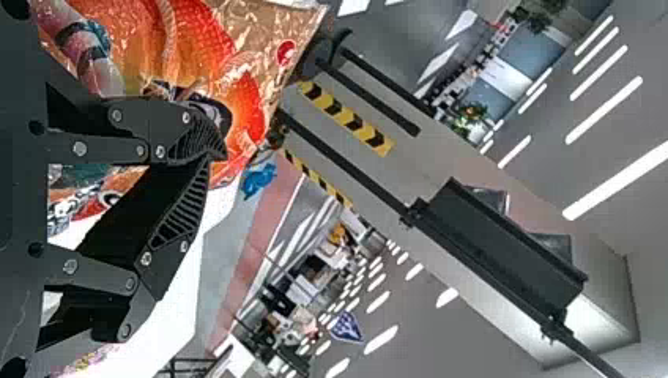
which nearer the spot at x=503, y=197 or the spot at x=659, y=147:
spot at x=503, y=197
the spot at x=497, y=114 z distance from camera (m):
13.19
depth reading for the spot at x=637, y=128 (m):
3.84
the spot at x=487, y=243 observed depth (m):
1.51
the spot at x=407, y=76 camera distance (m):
5.39
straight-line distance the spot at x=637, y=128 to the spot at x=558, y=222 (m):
2.34
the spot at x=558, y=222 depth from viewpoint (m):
2.58
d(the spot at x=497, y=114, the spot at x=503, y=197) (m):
13.09
